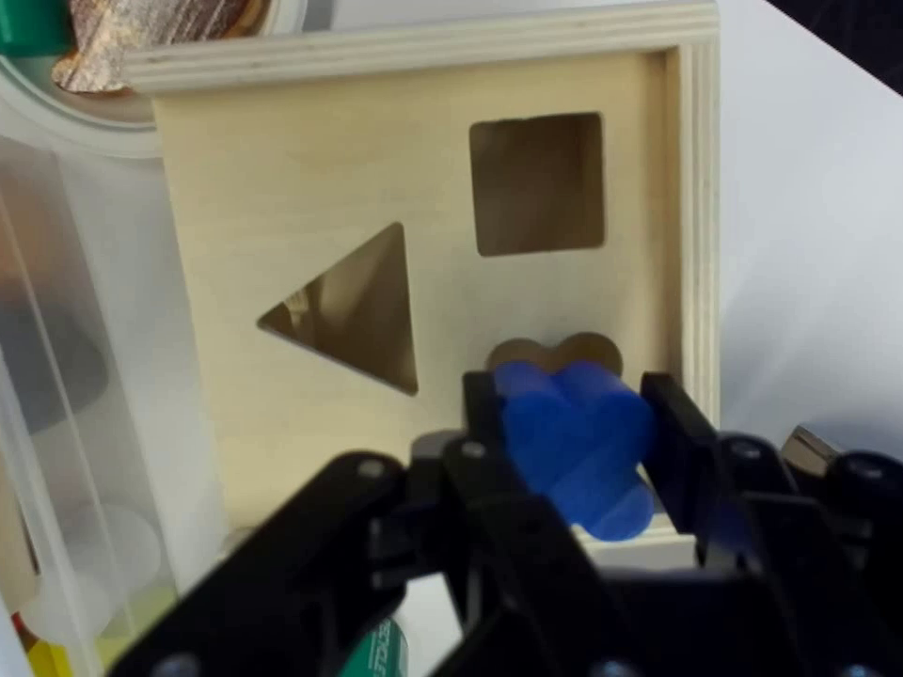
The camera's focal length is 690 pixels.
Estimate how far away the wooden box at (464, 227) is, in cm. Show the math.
Actual span ≈ 13.8 cm
Edge pixels: (188, 291), (716, 170)
Apparent span = √((716 − 188)² + (291 − 170)²) = 542 px
Depth = focal length × actual span ÷ apparent span = 690 × 13.8 ÷ 542 = 17.6 cm
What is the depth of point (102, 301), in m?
0.317
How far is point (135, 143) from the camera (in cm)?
28.4
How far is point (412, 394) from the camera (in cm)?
19.0
